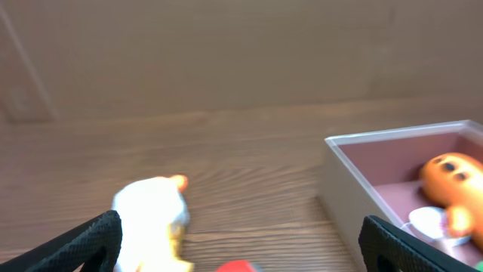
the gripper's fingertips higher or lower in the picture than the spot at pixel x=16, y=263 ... Higher
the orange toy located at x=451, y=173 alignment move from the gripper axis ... 24.1 cm to the right; 8.9 cm down
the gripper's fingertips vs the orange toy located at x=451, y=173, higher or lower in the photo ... Lower
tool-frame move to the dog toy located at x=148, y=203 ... 9.7 cm to the left; 10.0 cm down; 12.4 cm forward
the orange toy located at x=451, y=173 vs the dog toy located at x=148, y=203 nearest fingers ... The dog toy
